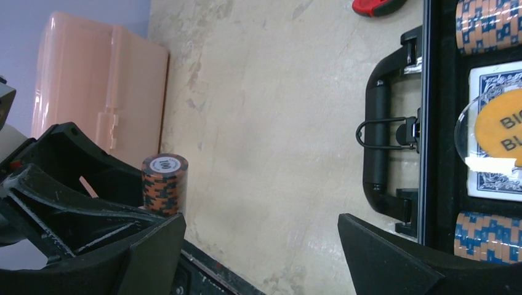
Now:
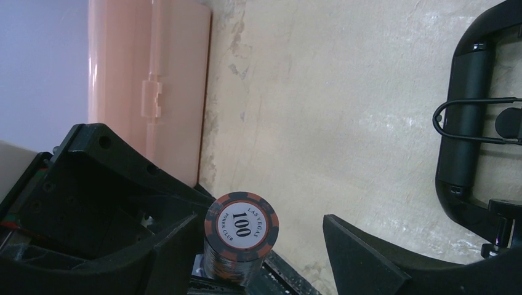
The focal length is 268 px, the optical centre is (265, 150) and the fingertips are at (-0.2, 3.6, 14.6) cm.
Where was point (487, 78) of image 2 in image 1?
[388, 105]
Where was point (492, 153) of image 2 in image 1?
[398, 159]
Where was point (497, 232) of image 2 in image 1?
[403, 212]
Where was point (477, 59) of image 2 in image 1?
[380, 92]
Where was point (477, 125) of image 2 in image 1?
[385, 138]
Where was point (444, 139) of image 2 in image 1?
[365, 150]
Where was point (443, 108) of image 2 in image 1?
[362, 126]
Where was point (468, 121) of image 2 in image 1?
[379, 136]
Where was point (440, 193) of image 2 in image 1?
[367, 193]
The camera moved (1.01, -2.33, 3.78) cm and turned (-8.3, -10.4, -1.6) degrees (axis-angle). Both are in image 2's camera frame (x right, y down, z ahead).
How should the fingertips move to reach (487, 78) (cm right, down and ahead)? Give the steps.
Same point in image 1: (388, 105)
Lens distortion: small, but the shift is too small to rely on once the turn is undone
Depth ≈ 16.6 cm
Right of the camera ≈ 14.0 cm
Down from the camera ≈ -4.6 cm
Offset = (right, down, depth) − fingertips = (14.0, -4.6, 16.6) − (-0.2, 3.6, 14.6) = (14.2, -8.2, 2.0) cm
If I closed now, would that point be between the fingertips? no
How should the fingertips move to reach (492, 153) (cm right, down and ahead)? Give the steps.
Same point in image 1: (398, 159)
Lens distortion: small
With the camera's turn undone = (398, 159) rotated by (8.3, 10.4, 1.6) degrees = (467, 124)
Shift in y = 124 − 153 = -29 px
Pixels from centre = 124 − 150 = -26 px
Depth = (focal length × move down − pixels from centre × move ahead) ÷ shift = (268 × (-2.33) − (-26) × 3.78) ÷ (-29) = (-624.44 − (-98.28)) ÷ (-29) = -526.16 ÷ (-29) = 18.1 cm
Right of the camera ≈ 15.5 cm
Down from the camera ≈ 0.2 cm
Offset = (right, down, depth) − fingertips = (15.5, 0.2, 18.1) − (-0.2, 3.6, 14.6) = (15.7, -3.4, 3.5) cm
If I closed now, would that point be between the fingertips? no
